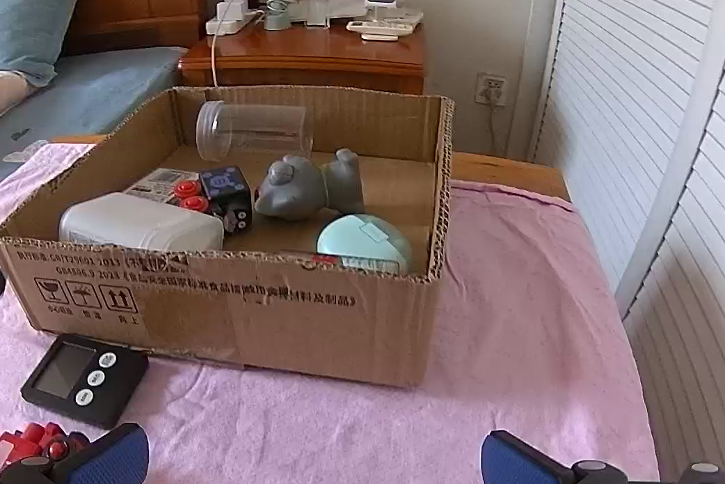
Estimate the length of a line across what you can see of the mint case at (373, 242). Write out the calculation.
Physical size ≈ 5.6 cm
Edge pixels: (319, 234), (410, 248)
Apparent size = √((410 - 319)² + (248 - 234)²) = 92 px
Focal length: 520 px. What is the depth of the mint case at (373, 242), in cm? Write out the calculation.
Distance from the camera = focal length × physical size / apparent size = 520 × 5.6 / 92 = 31.7 cm
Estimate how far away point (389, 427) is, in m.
0.258
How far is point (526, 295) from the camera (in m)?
0.325
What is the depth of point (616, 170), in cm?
75.0
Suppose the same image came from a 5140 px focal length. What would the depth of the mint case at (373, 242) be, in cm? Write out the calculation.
Distance from the camera = focal length × physical size / apparent size = 5140 × 5.6 / 92 = 312.9 cm
